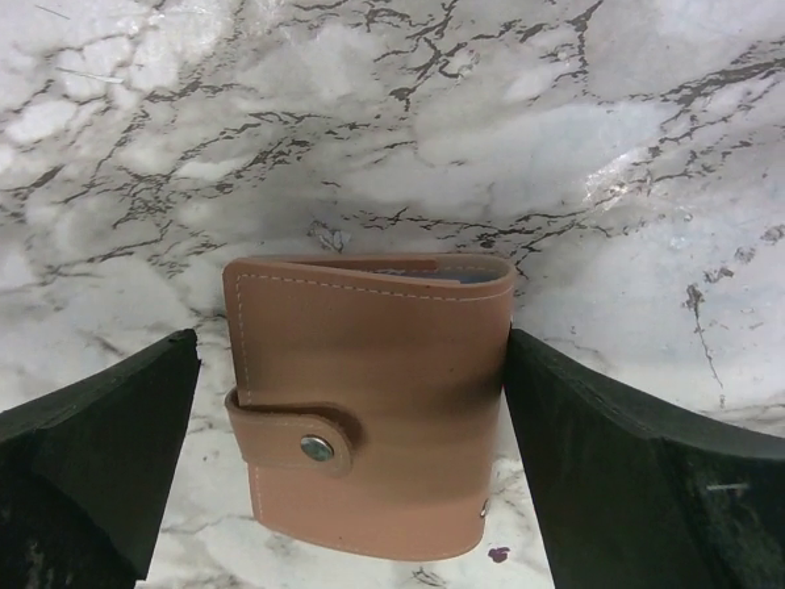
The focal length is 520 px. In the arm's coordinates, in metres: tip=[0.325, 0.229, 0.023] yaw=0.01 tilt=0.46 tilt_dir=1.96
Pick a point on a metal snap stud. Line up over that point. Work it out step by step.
Metal snap stud: pixel (316, 447)
Going straight down, the gripper lands at: (348, 344)
Gap right in the image ~ -0.007 m
Gap up in the image ~ -0.026 m
Image right, in the arm's axes = (cos(yaw), sin(yaw)) = (cos(0.01), sin(0.01)) = (1.000, 0.010)
Image up, in the arm's axes = (-sin(yaw), cos(yaw)) = (-0.010, 1.000)
Move = gap right * image right + gap up * image up = -0.007 * (1.000, 0.010) + (-0.026) * (-0.010, 1.000) = (-0.007, -0.026) m
New position = tip + move = (0.325, 0.229) + (-0.007, -0.026) = (0.318, 0.203) m
Length of the move = sqrt((-0.007)**2 + (-0.026)**2) = 0.027 m
Lined up before moving (within 0.02 m)? 0.027 >= 0.02, so no
